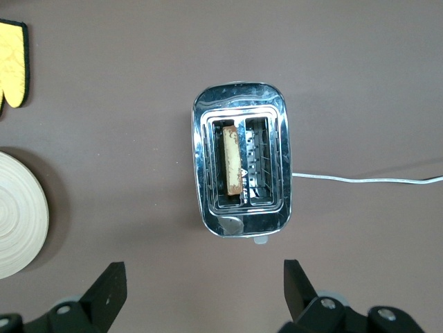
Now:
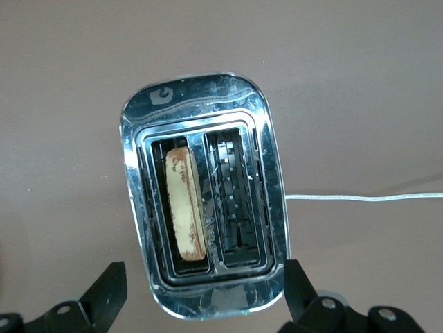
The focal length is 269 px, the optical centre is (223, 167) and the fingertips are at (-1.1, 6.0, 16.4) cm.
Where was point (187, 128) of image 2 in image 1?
[235, 114]
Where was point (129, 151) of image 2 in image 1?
[198, 126]
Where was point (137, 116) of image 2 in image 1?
[205, 103]
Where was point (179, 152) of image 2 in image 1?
[232, 127]
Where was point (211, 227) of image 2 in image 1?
[244, 177]
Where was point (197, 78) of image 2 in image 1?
[244, 84]
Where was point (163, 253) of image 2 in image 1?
[212, 192]
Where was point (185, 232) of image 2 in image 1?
[234, 172]
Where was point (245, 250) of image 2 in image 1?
[262, 198]
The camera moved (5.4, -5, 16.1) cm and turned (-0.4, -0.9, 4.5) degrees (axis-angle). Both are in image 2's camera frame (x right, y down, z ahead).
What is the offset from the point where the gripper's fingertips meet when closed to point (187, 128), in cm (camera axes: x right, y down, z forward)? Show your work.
In image 1: (235, 114)
Lens distortion: small
Without the rotation = (235, 114) rotated by (0.4, 0.9, -4.5) degrees = (235, 111)
Disparity in x = 235 - 187 = 48 px
Pixels from centre = 235 - 223 = 12 px
Depth = (focal length * move right - pixels from centre * move ahead) / disparity = (269 * 5.4 - 12 * 16.1) / 48 = (1452.6 - 193.2) / 48 = 1259.4 / 48 = 26.2 cm
Right of the camera = (x - centre x) * depth / focal length = (187 - 223) * 26.2 / 269 = -3.5 cm
Down from the camera = (y - centre y) * depth / focal length = (128 - 167) * 26.2 / 269 = -3.8 cm
Offset = (right, down, depth) - fingertips = (-3.5, -3.8, 26.2) - (-1.1, 6.0, 16.4) = (-2.4, -9.8, 9.8) cm
If I closed now, would that point be between the fingertips? no
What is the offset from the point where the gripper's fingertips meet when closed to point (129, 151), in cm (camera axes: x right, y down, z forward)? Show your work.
In image 1: (198, 126)
Lens distortion: small
Without the rotation = (198, 126) rotated by (0.4, 0.9, -4.5) degrees = (199, 126)
Disparity in x = 199 - 129 = 70 px
Pixels from centre = 199 - 223 = -24 px
Depth = (focal length * move right - pixels from centre * move ahead) / disparity = (269 * 5.4 - (-24) * 16.1) / 70 = (1452.6 - (-386.4)) / 70 = 1839 / 70 = 26.3 cm
Right of the camera = (x - centre x) * depth / focal length = (129 - 223) * 26.3 / 269 = -9.2 cm
Down from the camera = (y - centre y) * depth / focal length = (151 - 167) * 26.3 / 269 = -1.6 cm
Offset = (right, down, depth) - fingertips = (-9.2, -1.6, 26.3) - (-1.1, 6.0, 16.4) = (-8.1, -7.6, 9.9) cm
If I closed now, would that point be between the fingertips? no
